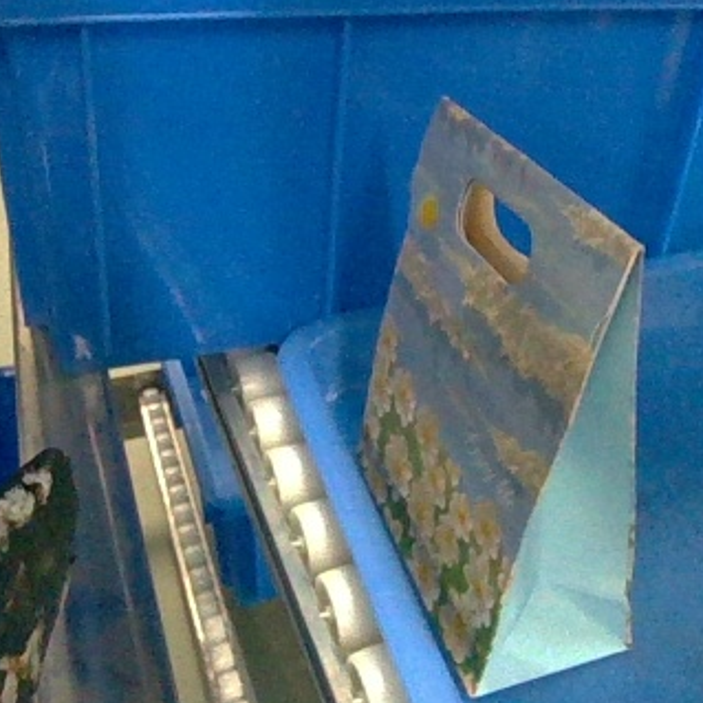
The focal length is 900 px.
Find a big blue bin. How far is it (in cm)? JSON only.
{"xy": [217, 69], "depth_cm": 34.2}
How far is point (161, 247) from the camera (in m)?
0.370
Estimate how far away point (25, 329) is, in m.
0.411
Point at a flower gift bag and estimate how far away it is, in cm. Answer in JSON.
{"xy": [496, 452], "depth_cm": 25.8}
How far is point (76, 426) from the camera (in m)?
0.357
